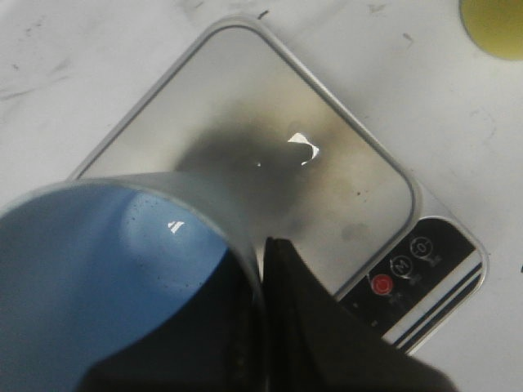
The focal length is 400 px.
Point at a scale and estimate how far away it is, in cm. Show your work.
Pixel: (239, 116)
Edge pixels: (152, 87), (424, 338)
Size in pixels = sqrt((424 - 152)^2 + (338 - 87)^2) = 370 px
Actual size ≈ 19.4 cm
Depth = focal length * actual size / size in pixels = 400 * 19.4 / 370 = 21.0 cm
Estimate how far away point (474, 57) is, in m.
0.227
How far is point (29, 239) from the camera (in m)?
0.139
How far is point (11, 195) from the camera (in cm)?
25.0
